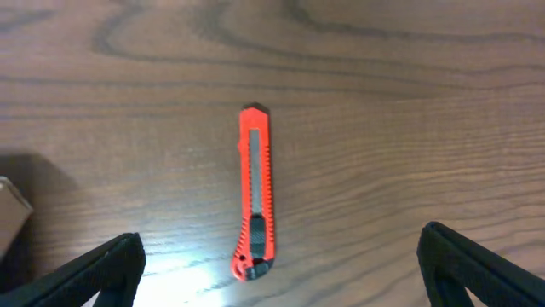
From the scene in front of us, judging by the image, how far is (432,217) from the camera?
0.26 metres

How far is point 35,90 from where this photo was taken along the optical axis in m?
0.24

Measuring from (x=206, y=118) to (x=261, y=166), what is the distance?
2.53 inches

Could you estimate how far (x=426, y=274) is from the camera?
9.1 cm

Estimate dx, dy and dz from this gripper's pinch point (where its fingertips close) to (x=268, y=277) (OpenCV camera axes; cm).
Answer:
(-0.1, 7.8, 15.5)

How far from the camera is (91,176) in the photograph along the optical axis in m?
0.24

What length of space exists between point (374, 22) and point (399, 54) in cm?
3.7

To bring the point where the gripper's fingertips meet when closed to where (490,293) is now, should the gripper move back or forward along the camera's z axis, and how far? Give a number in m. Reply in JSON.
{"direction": "back", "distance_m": 0.030}

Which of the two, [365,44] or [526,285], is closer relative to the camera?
[526,285]

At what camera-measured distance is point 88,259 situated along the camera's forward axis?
70 millimetres

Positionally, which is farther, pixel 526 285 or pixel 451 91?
pixel 451 91

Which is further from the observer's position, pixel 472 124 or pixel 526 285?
pixel 472 124

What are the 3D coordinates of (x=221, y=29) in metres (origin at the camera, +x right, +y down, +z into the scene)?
(-0.043, -0.109, 0.244)

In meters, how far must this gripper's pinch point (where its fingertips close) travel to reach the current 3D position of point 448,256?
0.05

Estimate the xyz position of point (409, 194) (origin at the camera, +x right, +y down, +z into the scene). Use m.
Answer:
(0.128, 0.039, 0.254)

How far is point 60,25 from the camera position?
238mm

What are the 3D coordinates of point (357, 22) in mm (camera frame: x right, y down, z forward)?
(79, -117, 249)

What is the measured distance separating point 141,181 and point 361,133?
201 mm

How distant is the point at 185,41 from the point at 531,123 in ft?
1.08

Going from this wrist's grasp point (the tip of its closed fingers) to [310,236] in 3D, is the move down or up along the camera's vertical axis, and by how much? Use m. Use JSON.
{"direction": "down", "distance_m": 0.042}

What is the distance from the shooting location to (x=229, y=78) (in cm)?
24.6

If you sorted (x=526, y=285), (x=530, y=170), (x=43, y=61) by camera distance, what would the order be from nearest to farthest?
1. (x=526, y=285)
2. (x=43, y=61)
3. (x=530, y=170)

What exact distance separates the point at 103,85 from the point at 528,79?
0.39 meters

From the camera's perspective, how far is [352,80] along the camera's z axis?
0.820ft

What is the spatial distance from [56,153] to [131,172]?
6.7cm

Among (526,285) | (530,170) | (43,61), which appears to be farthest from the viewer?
(530,170)

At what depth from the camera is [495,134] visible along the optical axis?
0.841 ft
